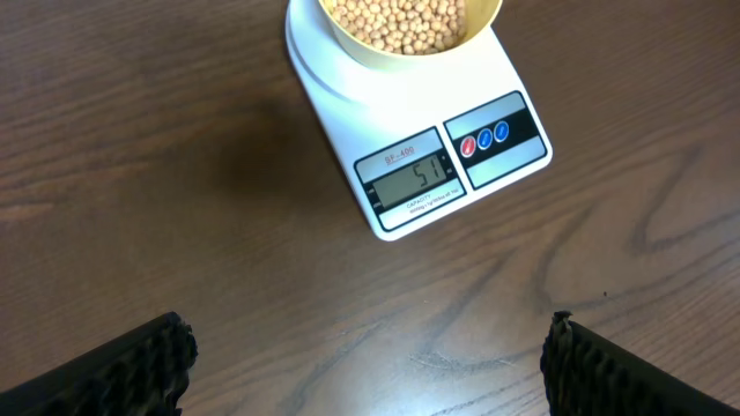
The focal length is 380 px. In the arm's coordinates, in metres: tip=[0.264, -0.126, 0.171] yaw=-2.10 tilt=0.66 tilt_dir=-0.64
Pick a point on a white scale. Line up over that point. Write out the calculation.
White scale: pixel (435, 132)
Where the gripper would land: (350, 305)
Gap right in the picture ≈ 0.059 m
Gap up in the picture ≈ 0.124 m
Picture right, in the arm's axes = (cos(yaw), sin(yaw)) = (cos(-2.10), sin(-2.10)) = (-0.505, -0.863)
Picture up, in the arm's axes = (-sin(yaw), cos(yaw)) = (0.863, -0.505)
Move = gap right · picture right + gap up · picture up = 0.059 · (-0.505, -0.863) + 0.124 · (0.863, -0.505) = (0.077, -0.114) m
Target = tip + move = (0.264, -0.126) + (0.077, -0.114) = (0.341, -0.240) m
Length of the move = √(0.077² + (-0.114)²) = 0.138 m
Lined up before the move (within 0.02 m)? 0.138 ≥ 0.02, so no
